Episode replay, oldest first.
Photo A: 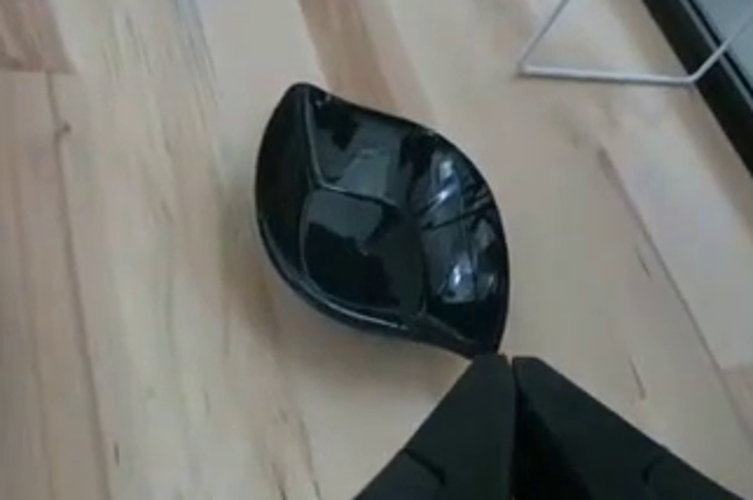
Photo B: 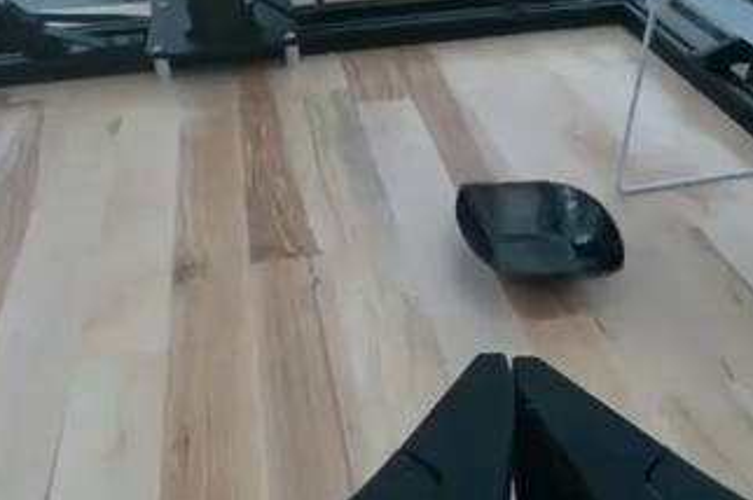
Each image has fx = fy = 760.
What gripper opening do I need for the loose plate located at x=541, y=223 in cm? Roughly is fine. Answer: 9 cm.
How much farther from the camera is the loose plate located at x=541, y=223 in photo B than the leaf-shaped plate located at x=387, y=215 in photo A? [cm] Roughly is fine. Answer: 17 cm.
